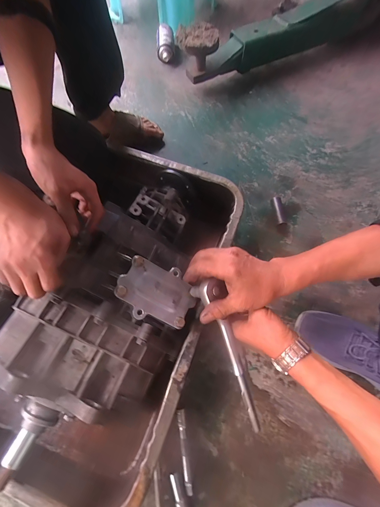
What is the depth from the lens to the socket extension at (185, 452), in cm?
43.2
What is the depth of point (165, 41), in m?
0.851
